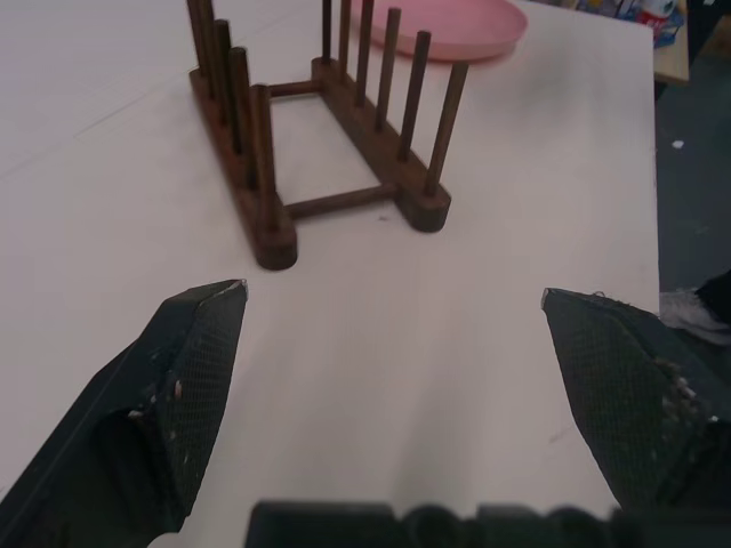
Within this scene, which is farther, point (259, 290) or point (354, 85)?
point (354, 85)

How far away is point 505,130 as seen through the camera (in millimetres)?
348

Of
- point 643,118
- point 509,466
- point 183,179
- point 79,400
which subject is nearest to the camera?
point 79,400

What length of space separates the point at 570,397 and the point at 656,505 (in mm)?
27

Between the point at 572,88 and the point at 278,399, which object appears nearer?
the point at 278,399

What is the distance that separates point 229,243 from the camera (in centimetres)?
23.8

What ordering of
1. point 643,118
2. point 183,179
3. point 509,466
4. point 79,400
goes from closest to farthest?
point 79,400 < point 509,466 < point 183,179 < point 643,118

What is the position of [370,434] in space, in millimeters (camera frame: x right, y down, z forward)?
(2, 63, 177)

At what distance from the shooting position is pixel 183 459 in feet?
0.224

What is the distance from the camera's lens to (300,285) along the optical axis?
225mm

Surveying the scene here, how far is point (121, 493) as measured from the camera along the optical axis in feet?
0.202

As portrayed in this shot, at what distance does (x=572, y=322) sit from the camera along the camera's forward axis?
9.2 cm

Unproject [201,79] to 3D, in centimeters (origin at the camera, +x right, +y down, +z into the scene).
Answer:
(-11.6, -13.9, 31.6)

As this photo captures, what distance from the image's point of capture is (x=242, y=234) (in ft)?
0.796

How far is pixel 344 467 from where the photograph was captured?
168 mm

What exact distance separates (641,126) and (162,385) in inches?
16.69

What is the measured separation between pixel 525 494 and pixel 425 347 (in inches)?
2.81

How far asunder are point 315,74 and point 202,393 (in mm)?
341

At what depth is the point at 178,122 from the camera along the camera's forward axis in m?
0.312

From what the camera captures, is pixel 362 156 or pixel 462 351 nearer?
pixel 462 351

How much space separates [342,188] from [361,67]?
0.100 m

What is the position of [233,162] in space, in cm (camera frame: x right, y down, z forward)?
(-7.6, -6.5, 25.9)

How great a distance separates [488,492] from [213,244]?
173 millimetres
